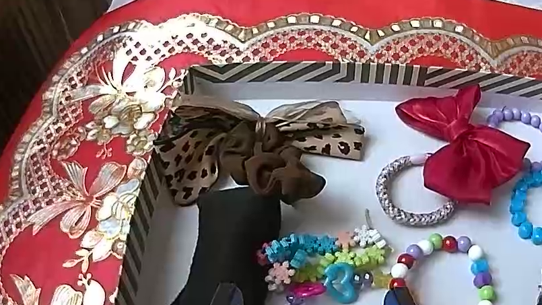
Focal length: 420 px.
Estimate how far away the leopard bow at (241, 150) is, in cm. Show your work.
Actual span ≈ 13.5 cm
Edges: (157, 150), (361, 150)
Span in the image = 361 - 157 = 204 px
Depth = focal length * actual span / span in the image = 420 * 13.5 / 204 = 27.8 cm
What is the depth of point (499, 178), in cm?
25.1
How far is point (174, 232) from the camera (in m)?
0.25
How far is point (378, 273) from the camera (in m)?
0.23
